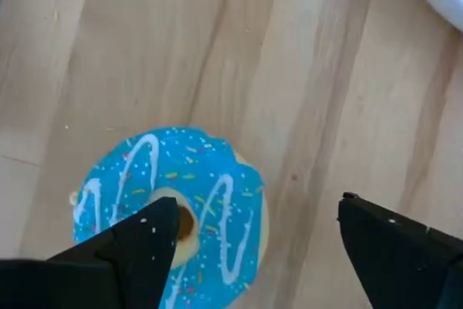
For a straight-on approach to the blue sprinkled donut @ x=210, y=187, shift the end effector 1.9 cm left and 0.6 cm up.
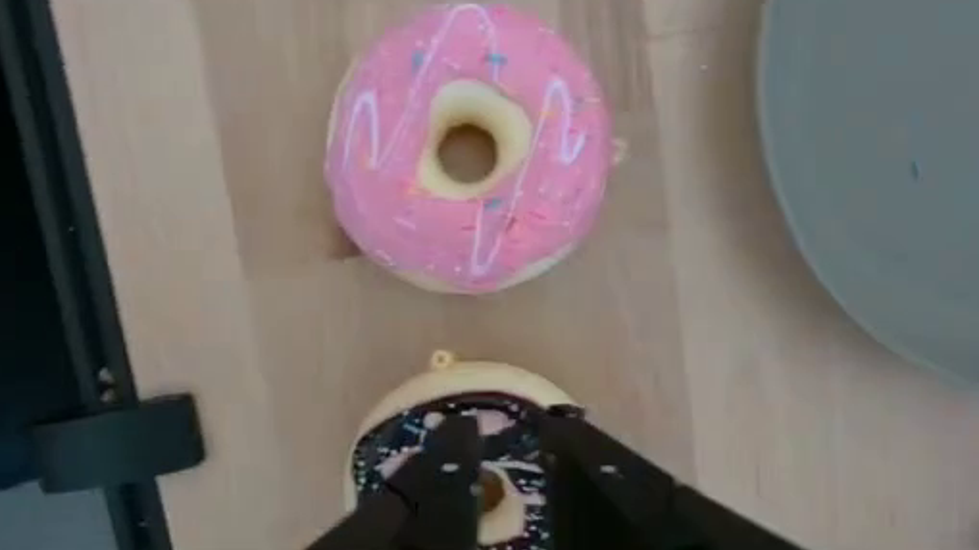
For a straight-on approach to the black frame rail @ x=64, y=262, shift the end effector 13.8 cm left and 0.3 cm up.
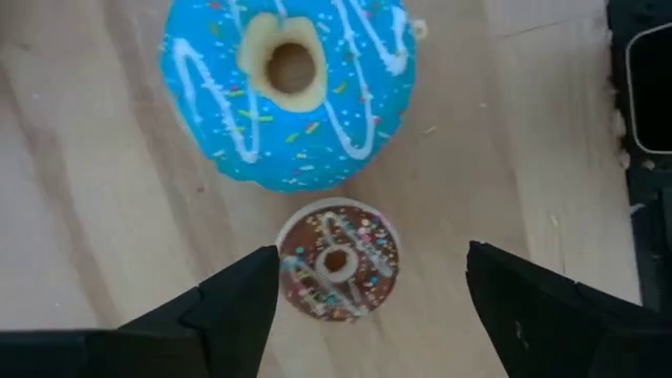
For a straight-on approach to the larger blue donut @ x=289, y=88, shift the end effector 2.7 cm left and 4.9 cm up.
